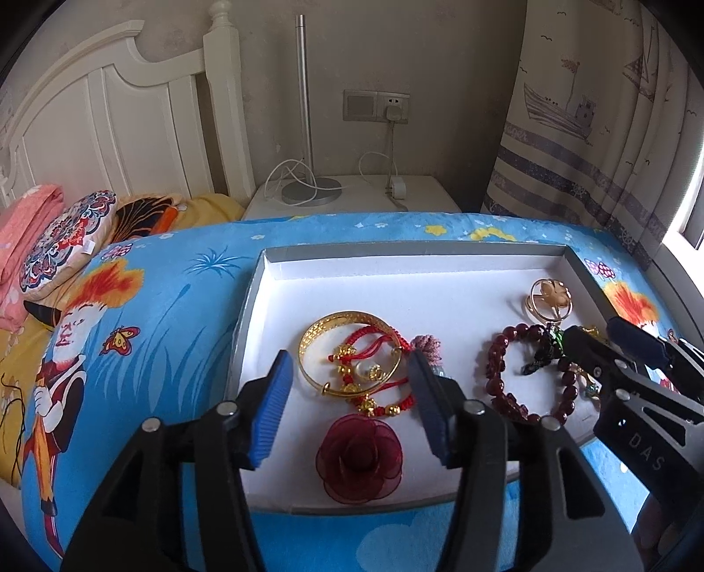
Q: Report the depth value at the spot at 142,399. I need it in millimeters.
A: approx. 135mm
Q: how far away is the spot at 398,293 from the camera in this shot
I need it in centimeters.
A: approx. 20.4cm
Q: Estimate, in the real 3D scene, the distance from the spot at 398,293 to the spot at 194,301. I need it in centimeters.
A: approx. 16.3cm
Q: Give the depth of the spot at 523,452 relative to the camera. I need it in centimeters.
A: approx. 6.1cm
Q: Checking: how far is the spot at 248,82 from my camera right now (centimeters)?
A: approx. 51.7cm
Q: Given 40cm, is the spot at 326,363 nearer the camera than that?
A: yep
